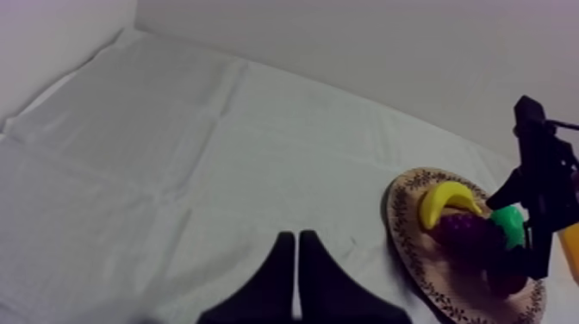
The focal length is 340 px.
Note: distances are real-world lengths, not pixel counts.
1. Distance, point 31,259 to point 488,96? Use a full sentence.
Point 31,259 and point 488,96 are 87.1 centimetres apart.
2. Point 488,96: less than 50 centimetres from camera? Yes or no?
No
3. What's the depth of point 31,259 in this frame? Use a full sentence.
Point 31,259 appears at a camera distance of 23.8 centimetres.
